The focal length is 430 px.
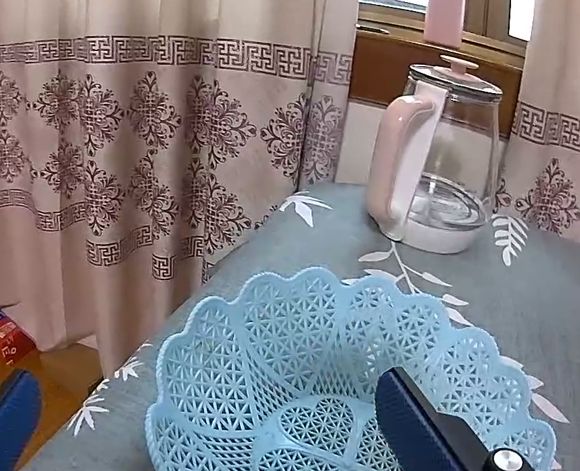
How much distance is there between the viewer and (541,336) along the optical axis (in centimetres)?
33.7

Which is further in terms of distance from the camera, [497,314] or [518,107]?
[518,107]

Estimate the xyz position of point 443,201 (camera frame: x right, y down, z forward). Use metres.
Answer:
(0.178, -0.039, 0.467)

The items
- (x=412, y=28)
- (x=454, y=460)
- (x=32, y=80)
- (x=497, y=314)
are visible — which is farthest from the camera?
(x=32, y=80)

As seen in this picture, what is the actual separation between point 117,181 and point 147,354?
0.559 meters

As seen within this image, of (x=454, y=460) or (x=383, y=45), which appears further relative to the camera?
(x=383, y=45)

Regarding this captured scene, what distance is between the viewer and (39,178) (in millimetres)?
838

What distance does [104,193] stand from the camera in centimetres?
72.6

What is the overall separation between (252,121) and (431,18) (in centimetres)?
34.2

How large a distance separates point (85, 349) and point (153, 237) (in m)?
0.536

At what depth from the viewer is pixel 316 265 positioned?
0.376 metres

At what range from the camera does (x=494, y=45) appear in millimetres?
635

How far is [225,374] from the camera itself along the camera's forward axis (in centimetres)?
21.8

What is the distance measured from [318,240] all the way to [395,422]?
0.319 meters

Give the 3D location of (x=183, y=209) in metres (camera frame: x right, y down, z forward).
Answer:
(-0.192, -0.049, 0.757)

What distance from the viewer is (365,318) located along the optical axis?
0.270m

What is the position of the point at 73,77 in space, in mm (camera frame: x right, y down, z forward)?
(-437, -340, 761)

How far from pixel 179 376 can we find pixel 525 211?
0.573 m

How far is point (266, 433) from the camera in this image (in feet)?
0.703

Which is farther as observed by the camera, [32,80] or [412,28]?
[32,80]

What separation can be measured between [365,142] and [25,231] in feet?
2.794

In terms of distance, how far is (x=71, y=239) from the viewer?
911mm

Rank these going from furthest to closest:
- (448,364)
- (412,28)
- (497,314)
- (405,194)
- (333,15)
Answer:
(412,28)
(333,15)
(405,194)
(497,314)
(448,364)
